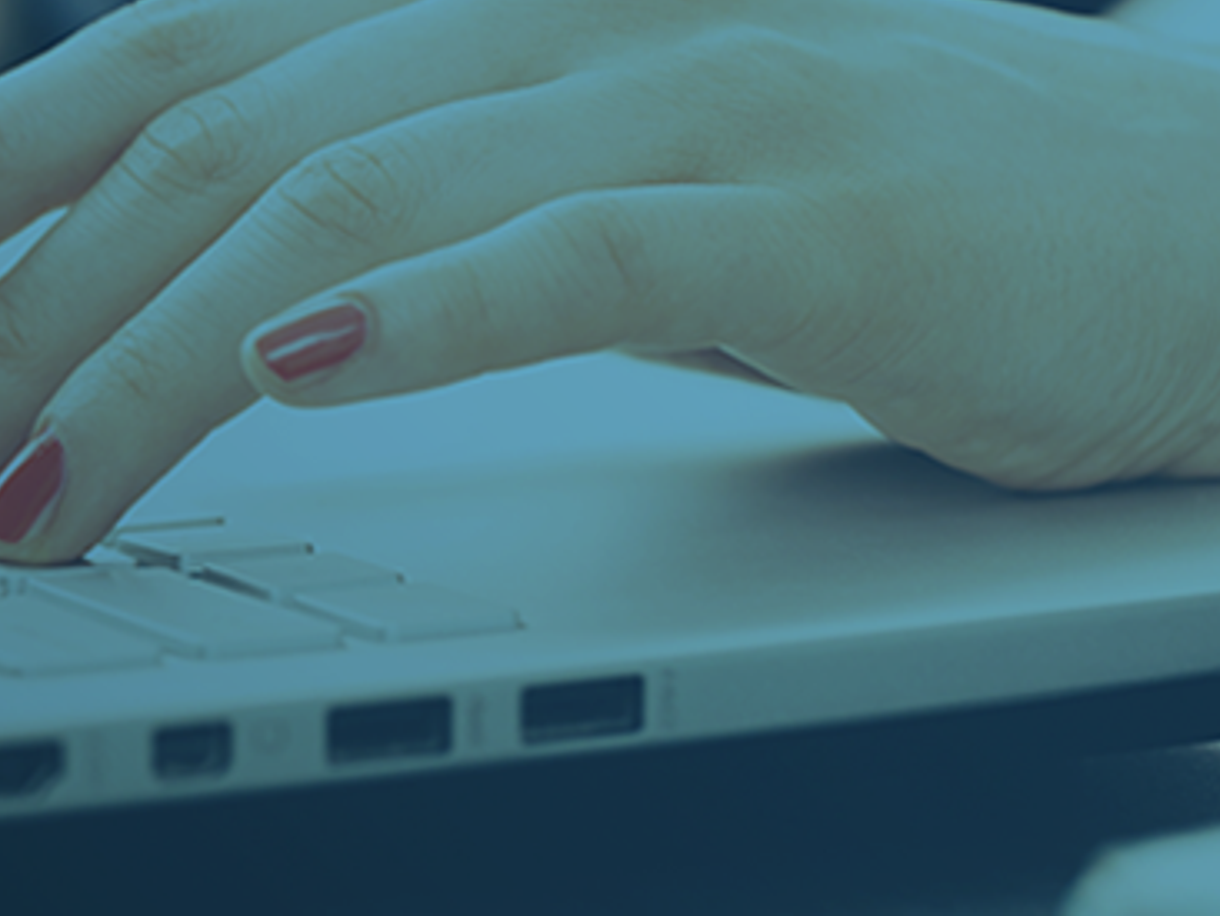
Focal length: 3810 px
camera to the keyboard key near (x=188, y=614) distance pls
Report lengths in centimeters.

35.6 centimeters

Estimate depth: the surface at (x=1005, y=391). Report lengths in centimeters.

39.7 centimeters

Need depth of the surface at (x=781, y=208) from the camera. Report lengths in centimeters.

39.5 centimeters

